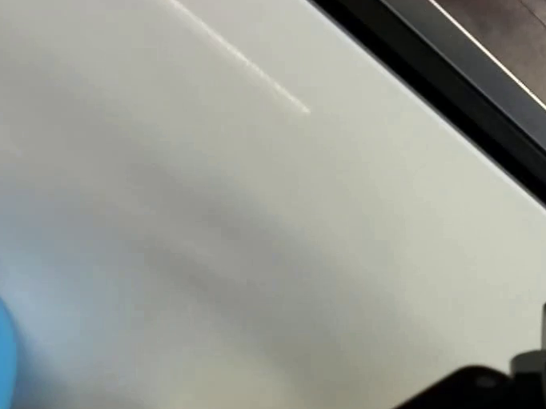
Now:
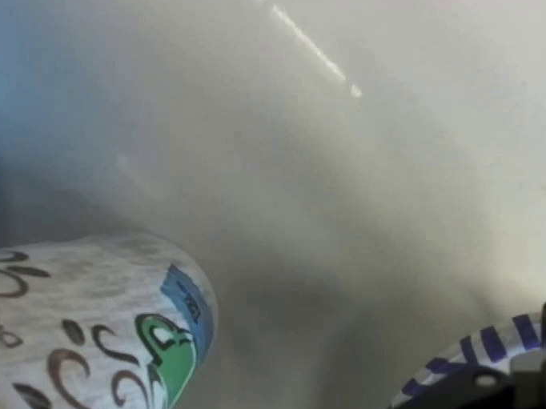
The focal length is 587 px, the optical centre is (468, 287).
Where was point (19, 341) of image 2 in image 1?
out of view
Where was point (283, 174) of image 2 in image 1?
[260, 370]
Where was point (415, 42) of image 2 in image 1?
[335, 285]
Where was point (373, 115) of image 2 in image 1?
[314, 330]
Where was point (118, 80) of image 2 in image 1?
[143, 329]
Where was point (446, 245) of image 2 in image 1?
[373, 399]
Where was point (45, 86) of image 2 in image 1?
[94, 338]
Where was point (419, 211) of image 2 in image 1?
[352, 381]
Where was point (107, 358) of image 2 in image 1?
out of view
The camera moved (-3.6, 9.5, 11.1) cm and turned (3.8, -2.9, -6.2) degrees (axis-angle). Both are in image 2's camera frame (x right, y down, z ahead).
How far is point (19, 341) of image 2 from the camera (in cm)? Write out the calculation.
Same point in image 1: out of view, so can't triangulate
Depth ~ 12.0 cm
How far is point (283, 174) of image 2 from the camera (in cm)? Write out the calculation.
Same point in image 1: (260, 370)
Lens distortion: small
With the camera's turn undone = (260, 370) rotated by (-3.8, 2.9, 6.2) degrees = (281, 387)
Parallax in y = 387 - 174 = 213 px
Pixels from centre = 387 - 287 = 100 px
Depth = (focal length * move down - pixels from centre * move ahead) / parallax = (587 * 9.5 - 100 * 11.1) / 213 = (5576.5 - 1110) / 213 = 4466.5 / 213 = 21.0 cm
